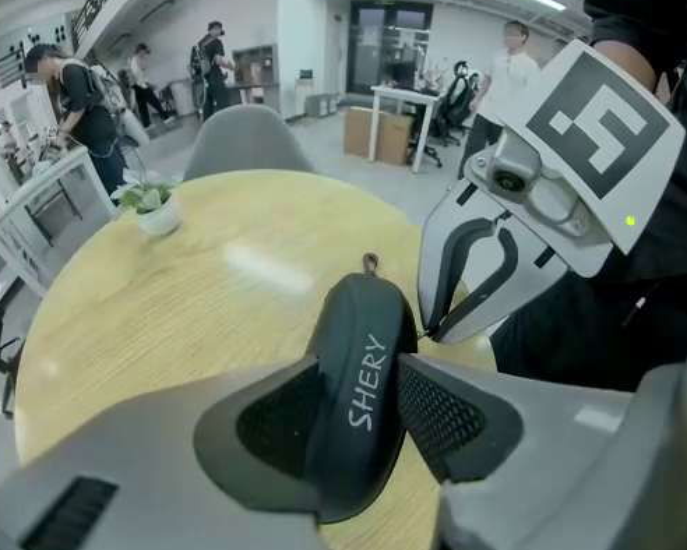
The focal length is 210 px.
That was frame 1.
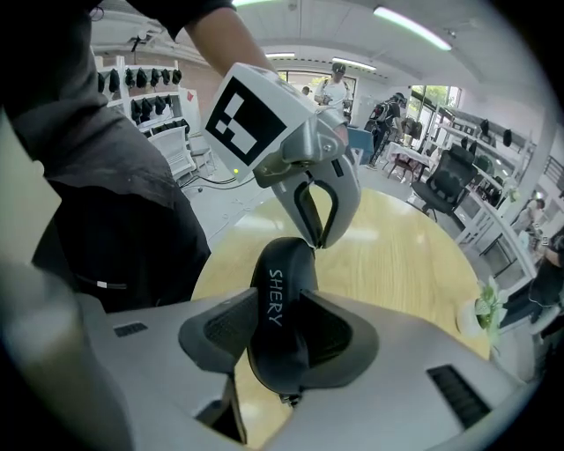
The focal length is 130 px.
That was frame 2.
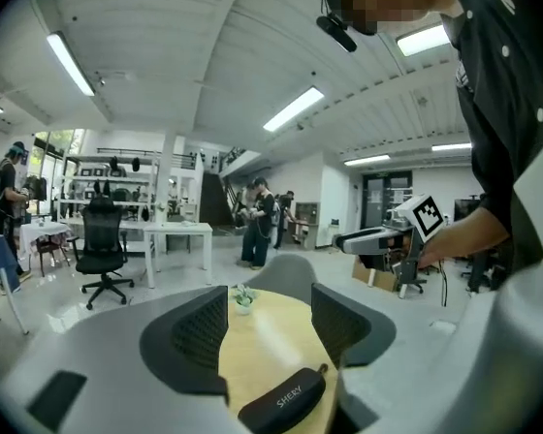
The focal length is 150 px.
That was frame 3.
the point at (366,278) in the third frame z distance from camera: 207.1 cm.
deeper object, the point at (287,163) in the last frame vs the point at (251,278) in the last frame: The point at (287,163) in the last frame.
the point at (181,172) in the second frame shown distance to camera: 130.5 cm.
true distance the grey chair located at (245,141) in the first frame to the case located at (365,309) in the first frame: 69.3 cm.
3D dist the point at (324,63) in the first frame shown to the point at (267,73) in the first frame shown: 148.3 cm.
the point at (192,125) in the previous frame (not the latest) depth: 184.5 cm.
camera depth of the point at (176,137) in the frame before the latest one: 106.0 cm.
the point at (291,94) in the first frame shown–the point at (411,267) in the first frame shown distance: 432.5 cm.
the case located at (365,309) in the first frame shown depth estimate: 13.3 cm.
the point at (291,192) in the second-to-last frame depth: 14.9 cm.
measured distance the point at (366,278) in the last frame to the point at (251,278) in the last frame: 213.1 cm.
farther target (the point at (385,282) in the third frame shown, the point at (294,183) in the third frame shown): The point at (294,183) in the third frame shown.
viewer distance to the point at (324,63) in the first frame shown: 312.1 cm.
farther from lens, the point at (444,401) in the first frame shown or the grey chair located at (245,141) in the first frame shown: The grey chair located at (245,141) in the first frame shown.
